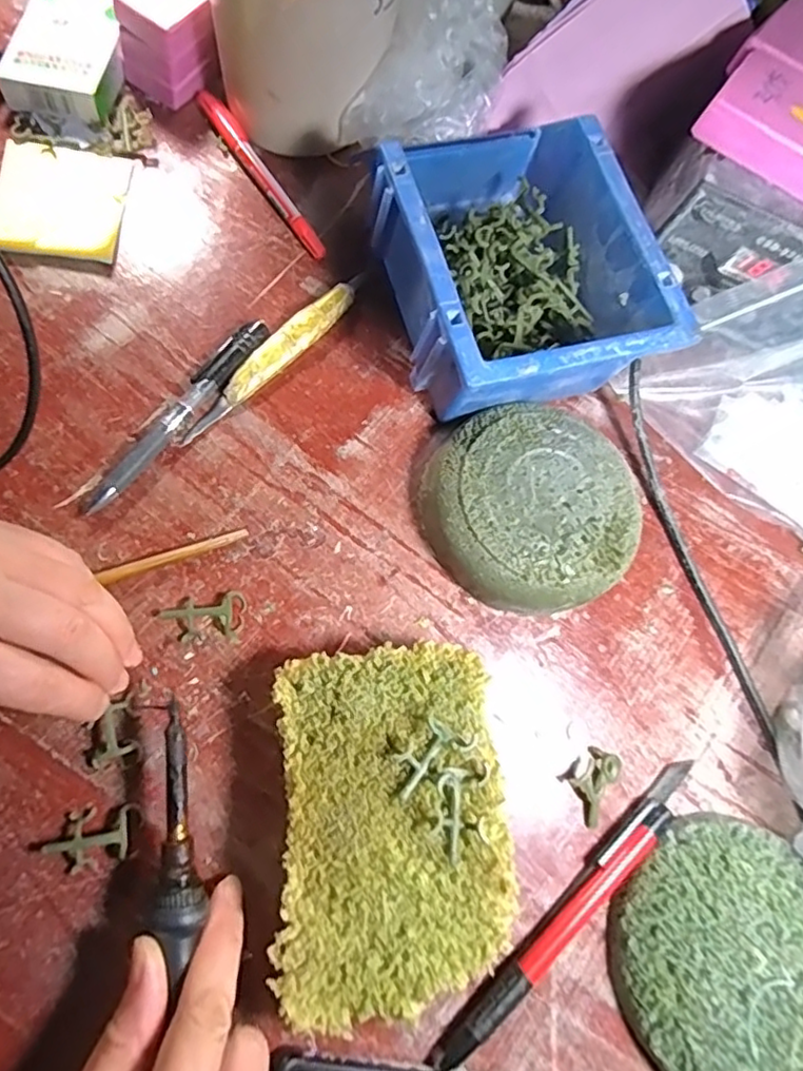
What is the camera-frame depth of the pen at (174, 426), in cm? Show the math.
Edge pixels: (266, 324), (83, 515)
True size across the line of sight ≈ 14.2 cm
Size in the image = sqrt((266 - 83)^2 + (515 - 324)^2) = 265 px
Focal length ≈ 640 px
Distance from the camera = focal length * true size / size in the image = 640 * 14.2 / 265 = 34.3 cm
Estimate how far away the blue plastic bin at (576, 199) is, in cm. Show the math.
Edge pixels: (489, 135), (568, 398)
True size across the line of sight ≈ 15.0 cm
Size in the image = sqrt((568 - 489)^2 + (398 - 135)^2) = 275 px
Distance from the camera = focal length * true size / size in the image = 640 * 15.0 / 275 = 34.9 cm
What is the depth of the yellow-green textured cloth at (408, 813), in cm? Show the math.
Edge pixels: (388, 643), (388, 1023)
True size across the line of sight ≈ 16.1 cm
Size in the image = 1023 - 643 = 380 px
Distance from the camera = focal length * true size / size in the image = 640 * 16.1 / 380 = 27.1 cm
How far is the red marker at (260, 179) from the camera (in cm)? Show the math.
Edge pixels: (200, 91), (321, 259)
True size across the line of sight ≈ 13.1 cm
Size in the image = sqrt((321 - 200)^2 + (259 - 91)^2) = 207 px
Distance from the camera = focal length * true size / size in the image = 640 * 13.1 / 207 = 40.5 cm
